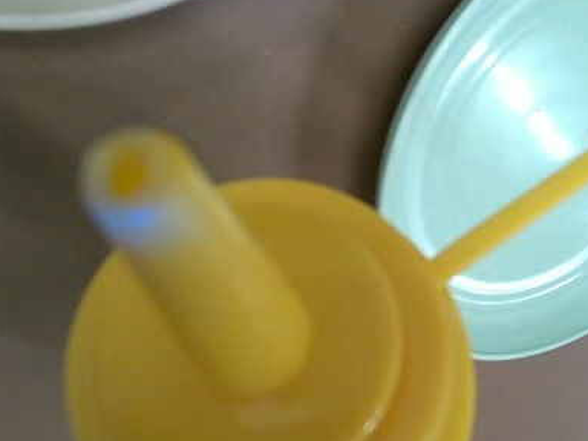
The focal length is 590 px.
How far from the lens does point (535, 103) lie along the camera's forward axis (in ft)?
0.783

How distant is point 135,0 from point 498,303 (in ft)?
0.684

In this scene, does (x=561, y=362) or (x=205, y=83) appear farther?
(x=561, y=362)

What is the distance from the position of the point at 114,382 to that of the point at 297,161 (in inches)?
5.93

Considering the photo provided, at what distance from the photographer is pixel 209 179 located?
213 millimetres

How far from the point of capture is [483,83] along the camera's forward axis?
0.736 ft

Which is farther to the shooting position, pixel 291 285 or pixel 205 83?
pixel 205 83

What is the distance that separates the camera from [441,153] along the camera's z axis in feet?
0.762

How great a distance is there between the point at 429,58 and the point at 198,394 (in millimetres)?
144

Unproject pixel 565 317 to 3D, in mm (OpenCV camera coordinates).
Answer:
(141, 50, 290)

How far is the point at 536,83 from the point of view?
23.4cm

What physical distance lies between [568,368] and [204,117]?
0.922 ft

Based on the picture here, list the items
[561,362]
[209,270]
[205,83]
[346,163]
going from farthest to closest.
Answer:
[561,362], [346,163], [205,83], [209,270]

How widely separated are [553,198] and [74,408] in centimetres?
10.7

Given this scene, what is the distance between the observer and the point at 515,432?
366 mm

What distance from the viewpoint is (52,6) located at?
15.5 cm

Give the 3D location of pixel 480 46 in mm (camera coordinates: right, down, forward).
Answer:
(67, -63, 214)

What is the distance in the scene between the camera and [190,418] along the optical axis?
7.3 centimetres

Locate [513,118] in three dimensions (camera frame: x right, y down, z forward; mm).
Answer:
(90, -42, 239)

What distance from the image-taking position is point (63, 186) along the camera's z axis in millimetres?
199

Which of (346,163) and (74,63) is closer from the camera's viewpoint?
(74,63)

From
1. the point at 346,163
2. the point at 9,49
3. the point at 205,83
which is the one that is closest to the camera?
the point at 9,49
